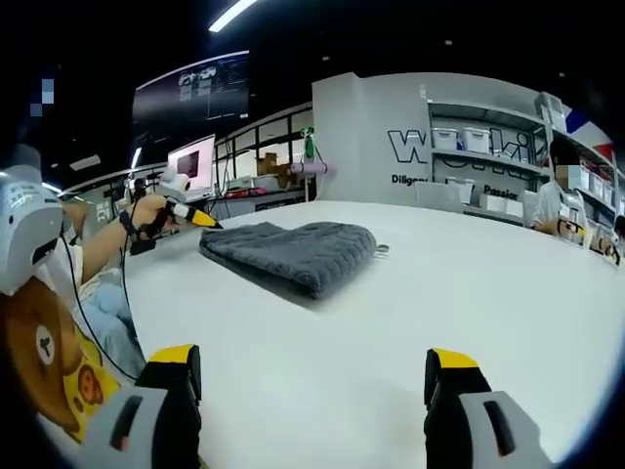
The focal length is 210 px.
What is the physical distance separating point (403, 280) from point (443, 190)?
1441 millimetres

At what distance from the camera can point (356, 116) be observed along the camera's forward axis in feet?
7.79

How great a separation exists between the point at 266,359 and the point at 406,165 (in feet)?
9.23

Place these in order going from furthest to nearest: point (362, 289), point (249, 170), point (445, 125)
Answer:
1. point (249, 170)
2. point (445, 125)
3. point (362, 289)

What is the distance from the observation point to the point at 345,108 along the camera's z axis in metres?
2.40

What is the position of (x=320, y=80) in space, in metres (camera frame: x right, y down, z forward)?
(0.100, -2.632, 2.357)

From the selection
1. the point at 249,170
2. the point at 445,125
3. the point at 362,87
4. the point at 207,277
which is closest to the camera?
the point at 207,277

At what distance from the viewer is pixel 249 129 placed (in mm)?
4302

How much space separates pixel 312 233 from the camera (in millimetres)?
359

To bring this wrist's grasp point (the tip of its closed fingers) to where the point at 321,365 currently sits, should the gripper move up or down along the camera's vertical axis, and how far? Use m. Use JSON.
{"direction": "down", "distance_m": 0.039}

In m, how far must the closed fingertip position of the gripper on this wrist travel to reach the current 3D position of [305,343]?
0.06

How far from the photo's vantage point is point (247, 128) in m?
4.32

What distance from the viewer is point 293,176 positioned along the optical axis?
2.91 metres

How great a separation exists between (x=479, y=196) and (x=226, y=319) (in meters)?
2.83

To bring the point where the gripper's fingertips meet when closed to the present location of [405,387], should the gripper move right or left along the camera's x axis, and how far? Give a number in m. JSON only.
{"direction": "right", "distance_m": 0.059}

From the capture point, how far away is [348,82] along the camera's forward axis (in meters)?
2.21

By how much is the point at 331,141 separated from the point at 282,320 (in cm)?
297.6

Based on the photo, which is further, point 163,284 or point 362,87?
point 362,87

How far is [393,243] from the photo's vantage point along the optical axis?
44.4cm

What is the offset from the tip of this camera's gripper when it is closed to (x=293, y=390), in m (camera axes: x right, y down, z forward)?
(-0.027, 0.049, 0.002)

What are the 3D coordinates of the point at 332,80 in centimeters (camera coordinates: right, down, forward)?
(27.1, -255.8, 228.3)

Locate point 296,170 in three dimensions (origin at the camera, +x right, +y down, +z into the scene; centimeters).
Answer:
(-21.6, -98.0, 234.4)

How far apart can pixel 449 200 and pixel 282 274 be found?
1556 mm

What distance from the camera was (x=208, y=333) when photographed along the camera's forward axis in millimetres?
189

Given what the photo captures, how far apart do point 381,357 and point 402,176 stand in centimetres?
276.8

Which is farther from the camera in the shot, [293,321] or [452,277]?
[452,277]

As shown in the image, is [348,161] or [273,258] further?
[348,161]
